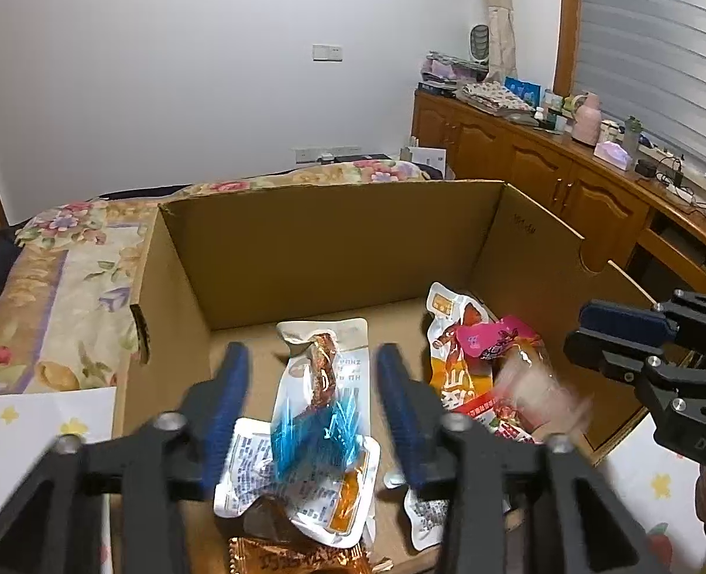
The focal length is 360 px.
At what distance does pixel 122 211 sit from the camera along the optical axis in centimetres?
92.1

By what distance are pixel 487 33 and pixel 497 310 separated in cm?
212.4

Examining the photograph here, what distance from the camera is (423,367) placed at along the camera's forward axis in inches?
11.27

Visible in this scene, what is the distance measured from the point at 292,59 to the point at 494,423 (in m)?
1.888

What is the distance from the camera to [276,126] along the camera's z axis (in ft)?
5.829

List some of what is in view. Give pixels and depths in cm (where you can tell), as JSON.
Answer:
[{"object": "pale packet", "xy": [533, 390]}, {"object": "open cardboard box", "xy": [328, 191], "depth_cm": 25.6}, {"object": "blue foil packet", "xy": [316, 434]}]

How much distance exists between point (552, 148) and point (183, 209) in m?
1.482

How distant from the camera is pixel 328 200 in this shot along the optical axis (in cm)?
26.0

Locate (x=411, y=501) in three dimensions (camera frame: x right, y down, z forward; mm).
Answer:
(38, 129, 189)

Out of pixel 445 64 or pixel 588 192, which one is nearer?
pixel 588 192

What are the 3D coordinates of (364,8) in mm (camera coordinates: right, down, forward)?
(106, -1492, 1522)

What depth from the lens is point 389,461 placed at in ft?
0.718

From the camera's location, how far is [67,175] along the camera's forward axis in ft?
4.555

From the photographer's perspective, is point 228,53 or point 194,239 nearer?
point 194,239

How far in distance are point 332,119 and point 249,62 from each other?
1.900ft

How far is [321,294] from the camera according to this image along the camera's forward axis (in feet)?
1.012

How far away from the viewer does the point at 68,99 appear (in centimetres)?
116.3

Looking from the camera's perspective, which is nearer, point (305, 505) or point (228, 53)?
point (305, 505)
